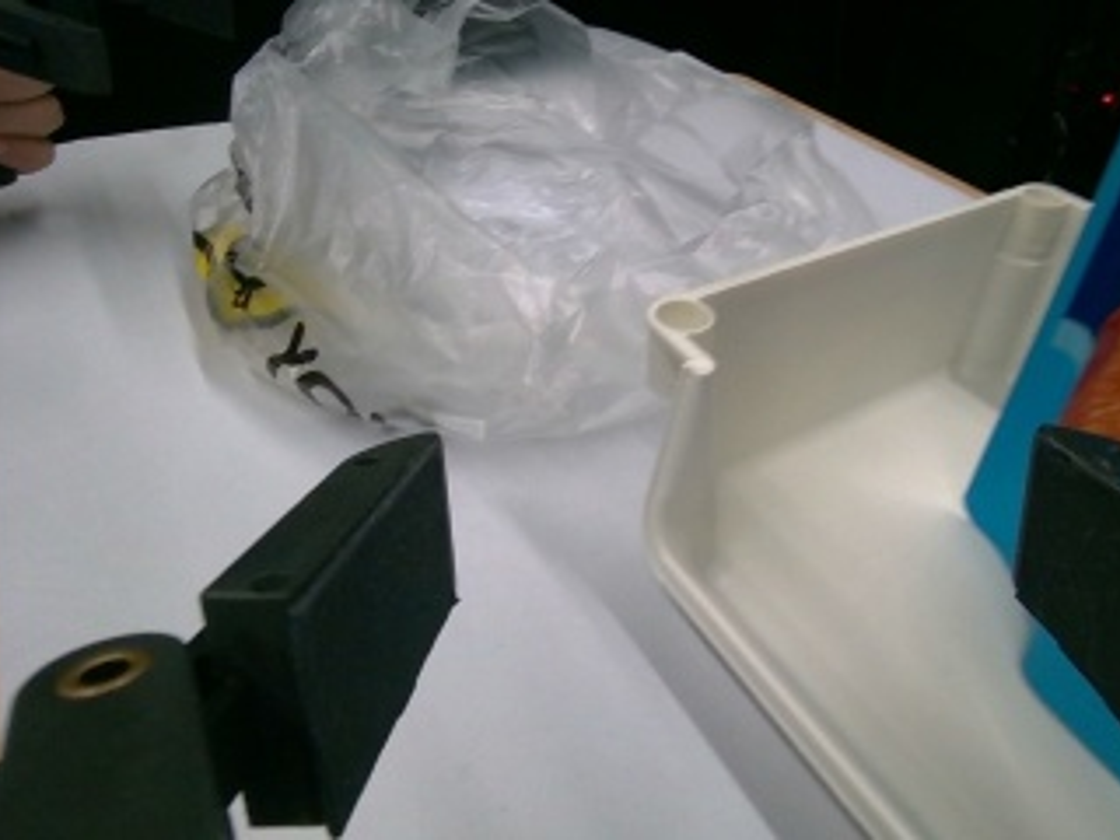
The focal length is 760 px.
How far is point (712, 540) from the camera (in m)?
0.255
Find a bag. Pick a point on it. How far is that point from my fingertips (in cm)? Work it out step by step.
Where the fingertips would meet: at (730, 464), depth ~ 11.2 cm
Bag: at (505, 173), depth ~ 42.9 cm
Ahead = object depth - fingertip depth = 42.9 - 11.2 = 31.7 cm
Right of the fingertips ~ -10.2 cm
Down from the fingertips ~ -14.6 cm
Distance = sqrt(ahead**2 + right**2 + down**2) = sqrt(31.7**2 + (-10.2)**2 + (-14.6)**2) = 36.4 cm
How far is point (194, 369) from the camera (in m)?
0.308
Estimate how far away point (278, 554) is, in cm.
6.9
